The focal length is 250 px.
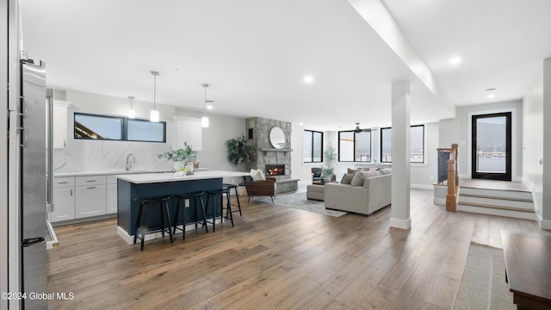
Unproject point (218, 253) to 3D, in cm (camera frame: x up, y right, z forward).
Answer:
(-125, -72, 314)

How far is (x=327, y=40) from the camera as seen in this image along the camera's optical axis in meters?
2.80

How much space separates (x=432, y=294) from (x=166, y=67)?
4213 millimetres

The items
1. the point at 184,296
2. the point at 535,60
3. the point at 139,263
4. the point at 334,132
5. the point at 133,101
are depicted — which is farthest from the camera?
the point at 334,132

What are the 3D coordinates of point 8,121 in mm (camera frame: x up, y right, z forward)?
(143, -1156, 1073)

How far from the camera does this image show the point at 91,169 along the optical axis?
5.08m

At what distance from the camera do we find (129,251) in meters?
3.21

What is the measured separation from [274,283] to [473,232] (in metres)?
3.59

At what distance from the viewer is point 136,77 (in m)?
4.09

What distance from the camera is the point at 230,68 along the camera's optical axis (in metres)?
3.72

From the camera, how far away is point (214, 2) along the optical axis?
7.11 ft

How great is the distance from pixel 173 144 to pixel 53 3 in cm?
420

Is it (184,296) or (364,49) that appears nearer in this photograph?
(184,296)

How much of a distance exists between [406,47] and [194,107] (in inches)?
201

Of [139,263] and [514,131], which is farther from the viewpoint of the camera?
[514,131]

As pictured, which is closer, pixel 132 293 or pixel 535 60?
pixel 132 293

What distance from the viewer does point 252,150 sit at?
796cm

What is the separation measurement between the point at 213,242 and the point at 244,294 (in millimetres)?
1444

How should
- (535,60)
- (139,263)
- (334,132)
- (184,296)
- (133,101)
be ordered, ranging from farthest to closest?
(334,132) → (133,101) → (535,60) → (139,263) → (184,296)

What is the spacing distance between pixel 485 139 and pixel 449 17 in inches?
246

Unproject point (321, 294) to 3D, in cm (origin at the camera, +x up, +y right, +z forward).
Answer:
(-125, 41, 222)

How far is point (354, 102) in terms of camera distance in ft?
19.3

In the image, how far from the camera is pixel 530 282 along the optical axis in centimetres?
144
